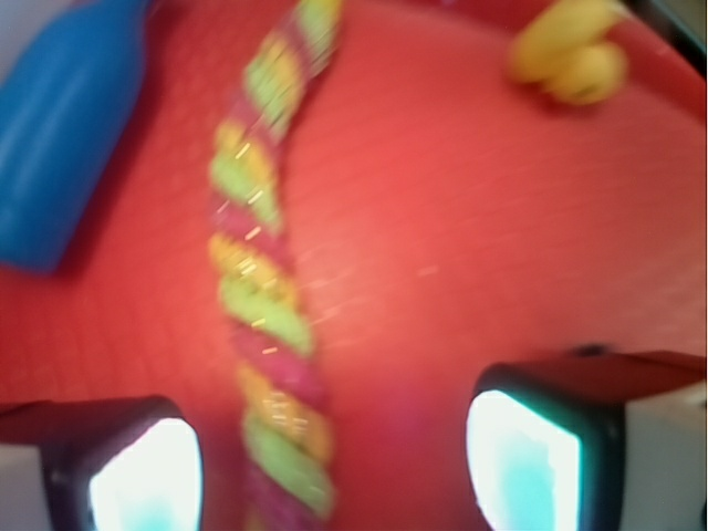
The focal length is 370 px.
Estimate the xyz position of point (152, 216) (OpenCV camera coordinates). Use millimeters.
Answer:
(-51, -15, 100)

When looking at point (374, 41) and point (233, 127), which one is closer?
point (233, 127)

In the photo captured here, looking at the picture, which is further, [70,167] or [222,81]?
[222,81]

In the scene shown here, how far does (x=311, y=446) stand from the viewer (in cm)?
7.7

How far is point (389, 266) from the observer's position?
97 mm

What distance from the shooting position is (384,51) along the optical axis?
11.4cm

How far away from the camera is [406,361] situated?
3.61 inches

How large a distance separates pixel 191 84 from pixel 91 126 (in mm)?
34

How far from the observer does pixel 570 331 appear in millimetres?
94

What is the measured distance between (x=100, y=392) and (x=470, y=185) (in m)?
0.114

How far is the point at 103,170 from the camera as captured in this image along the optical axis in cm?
10.3

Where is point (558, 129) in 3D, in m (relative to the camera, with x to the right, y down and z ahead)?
(0.069, -0.044, 0.108)

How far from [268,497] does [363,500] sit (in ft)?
0.082

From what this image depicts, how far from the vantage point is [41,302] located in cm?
9.4

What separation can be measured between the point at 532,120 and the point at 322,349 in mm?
94

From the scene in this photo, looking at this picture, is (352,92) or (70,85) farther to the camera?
(352,92)

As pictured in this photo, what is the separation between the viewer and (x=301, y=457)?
0.245ft

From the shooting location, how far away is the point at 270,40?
9.9cm

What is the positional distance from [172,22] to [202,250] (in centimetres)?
8.3

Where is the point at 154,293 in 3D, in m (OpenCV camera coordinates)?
(-0.048, 0.006, 0.095)

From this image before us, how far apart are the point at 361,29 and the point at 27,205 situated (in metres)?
0.109
